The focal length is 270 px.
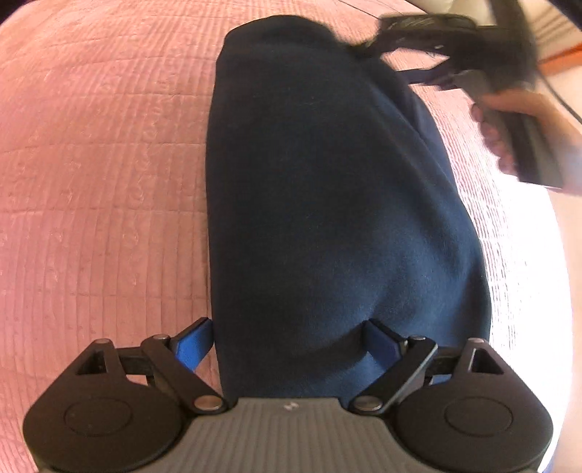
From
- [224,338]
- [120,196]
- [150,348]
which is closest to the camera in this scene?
[150,348]

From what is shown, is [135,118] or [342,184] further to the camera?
[135,118]

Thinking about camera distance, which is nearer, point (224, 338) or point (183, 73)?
point (224, 338)

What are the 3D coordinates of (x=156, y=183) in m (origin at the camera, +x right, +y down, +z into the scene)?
(-0.105, -0.056, 0.196)

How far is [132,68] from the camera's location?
21.0cm

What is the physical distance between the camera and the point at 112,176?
7.17 inches

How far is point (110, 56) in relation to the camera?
205 mm

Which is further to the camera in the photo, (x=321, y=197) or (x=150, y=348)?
(x=321, y=197)

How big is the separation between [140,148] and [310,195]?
0.531 feet

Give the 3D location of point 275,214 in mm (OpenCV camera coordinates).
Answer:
(-6, -20, 135)

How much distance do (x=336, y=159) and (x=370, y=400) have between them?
126 mm

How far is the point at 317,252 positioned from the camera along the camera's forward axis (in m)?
0.131

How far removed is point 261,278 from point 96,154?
18.9 cm

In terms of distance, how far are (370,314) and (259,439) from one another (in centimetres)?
9.7

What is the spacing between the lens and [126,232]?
0.583ft

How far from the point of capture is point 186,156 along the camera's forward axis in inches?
8.24

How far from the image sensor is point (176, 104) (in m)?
0.217

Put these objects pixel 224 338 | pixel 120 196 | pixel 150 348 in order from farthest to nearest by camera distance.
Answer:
1. pixel 120 196
2. pixel 224 338
3. pixel 150 348

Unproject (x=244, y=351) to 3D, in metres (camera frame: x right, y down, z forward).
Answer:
(-0.020, 0.047, 0.123)

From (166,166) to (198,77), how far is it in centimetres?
11.9

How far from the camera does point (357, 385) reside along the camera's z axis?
121mm

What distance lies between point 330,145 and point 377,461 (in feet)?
0.492

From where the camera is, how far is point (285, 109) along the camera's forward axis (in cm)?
14.9
